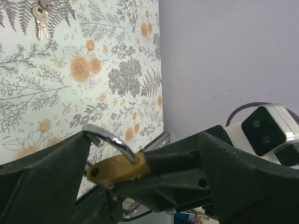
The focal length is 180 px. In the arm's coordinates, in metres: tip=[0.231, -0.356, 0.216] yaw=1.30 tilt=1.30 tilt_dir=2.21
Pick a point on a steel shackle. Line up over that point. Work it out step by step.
Steel shackle: pixel (108, 139)
Where the gripper would land: (7, 126)
Gap right in the image ~ -0.037 m (as if seen from straight overhead; perspective puts the point's pixel right of the landing spot)
Gap up in the image ~ 0.002 m
Image right, in the arm's axes = (cos(yaw), sin(yaw)) = (cos(1.30), sin(1.30)) = (0.267, 0.964)
Image up, in the arm's axes = (-sin(yaw), cos(yaw)) = (-0.964, 0.267)
Move = gap right * image right + gap up * image up = -0.037 * (0.267, 0.964) + 0.002 * (-0.964, 0.267) = (-0.012, -0.035) m
New position = tip + move = (0.231, -0.356) + (-0.012, -0.035) = (0.219, -0.391) m
Distance to move = sqrt((-0.012)**2 + (-0.035)**2) = 0.037 m
Lined up already (within 0.02 m)? 0.037 >= 0.02, so no
